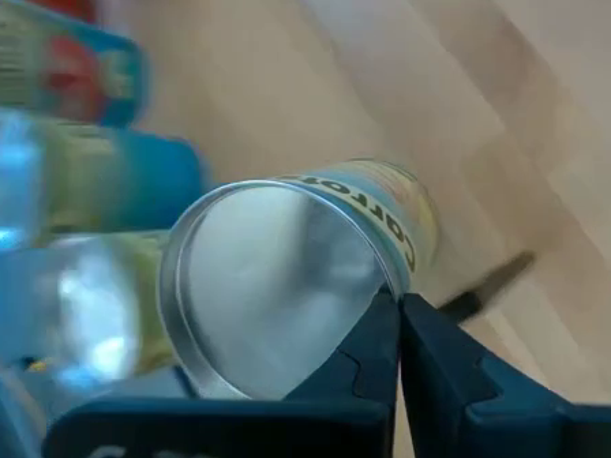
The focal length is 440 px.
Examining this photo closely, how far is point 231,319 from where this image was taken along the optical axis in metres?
0.127

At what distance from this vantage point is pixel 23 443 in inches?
98.04

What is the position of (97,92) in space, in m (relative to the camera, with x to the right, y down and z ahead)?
(-0.128, -0.085, 0.292)

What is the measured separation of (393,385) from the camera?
0.062m

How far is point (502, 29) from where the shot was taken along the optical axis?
31.6 centimetres

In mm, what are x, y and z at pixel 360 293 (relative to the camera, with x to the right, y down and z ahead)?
(15, 18, 120)

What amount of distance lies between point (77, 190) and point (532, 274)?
296 millimetres

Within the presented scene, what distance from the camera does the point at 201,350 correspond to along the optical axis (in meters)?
0.129

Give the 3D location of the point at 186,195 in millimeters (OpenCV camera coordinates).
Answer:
(-71, -20, 277)

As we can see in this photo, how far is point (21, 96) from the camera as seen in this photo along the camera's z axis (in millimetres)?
262

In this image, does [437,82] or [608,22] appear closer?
[608,22]

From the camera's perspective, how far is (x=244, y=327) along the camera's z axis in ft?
0.417

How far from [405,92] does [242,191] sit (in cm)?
28.1

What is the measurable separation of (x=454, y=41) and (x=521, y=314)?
21.8cm

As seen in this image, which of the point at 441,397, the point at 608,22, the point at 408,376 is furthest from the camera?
the point at 608,22

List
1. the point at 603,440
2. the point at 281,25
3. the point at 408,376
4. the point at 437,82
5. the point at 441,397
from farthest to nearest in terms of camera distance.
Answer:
1. the point at 437,82
2. the point at 281,25
3. the point at 408,376
4. the point at 441,397
5. the point at 603,440

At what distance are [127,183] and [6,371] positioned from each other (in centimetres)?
289.2

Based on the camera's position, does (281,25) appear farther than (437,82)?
No

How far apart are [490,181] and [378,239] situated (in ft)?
0.824

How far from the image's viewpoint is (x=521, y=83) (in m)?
0.310

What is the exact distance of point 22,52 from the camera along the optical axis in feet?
0.831

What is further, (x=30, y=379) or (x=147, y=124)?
(x=30, y=379)

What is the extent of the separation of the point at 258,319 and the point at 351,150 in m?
0.128
